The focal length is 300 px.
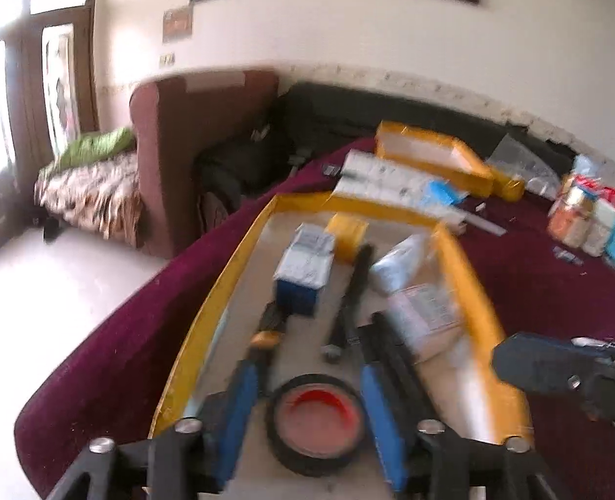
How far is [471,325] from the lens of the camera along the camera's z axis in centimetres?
19.9

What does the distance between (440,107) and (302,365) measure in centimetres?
162.3

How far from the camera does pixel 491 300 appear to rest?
0.26m

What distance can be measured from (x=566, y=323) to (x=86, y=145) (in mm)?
2618

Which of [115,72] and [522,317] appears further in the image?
[115,72]

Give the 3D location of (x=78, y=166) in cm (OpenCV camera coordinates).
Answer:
(-164.8, -67.0, 166.6)

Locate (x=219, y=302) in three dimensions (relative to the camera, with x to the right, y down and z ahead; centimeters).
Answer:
(-5.9, 3.4, 19.3)

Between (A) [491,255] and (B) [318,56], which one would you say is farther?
(B) [318,56]

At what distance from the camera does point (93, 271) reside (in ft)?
4.51

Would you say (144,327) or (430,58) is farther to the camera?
(430,58)

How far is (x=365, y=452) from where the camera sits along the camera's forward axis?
5.38 inches

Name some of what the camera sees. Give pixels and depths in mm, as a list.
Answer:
- yellow-rimmed tray (196, 344): 156 mm

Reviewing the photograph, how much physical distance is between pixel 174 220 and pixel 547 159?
1943mm

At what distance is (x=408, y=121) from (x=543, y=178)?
741 millimetres

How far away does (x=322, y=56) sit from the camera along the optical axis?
5.146ft

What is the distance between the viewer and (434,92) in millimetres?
1443

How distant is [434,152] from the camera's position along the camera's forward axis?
695 millimetres

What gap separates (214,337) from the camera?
185mm
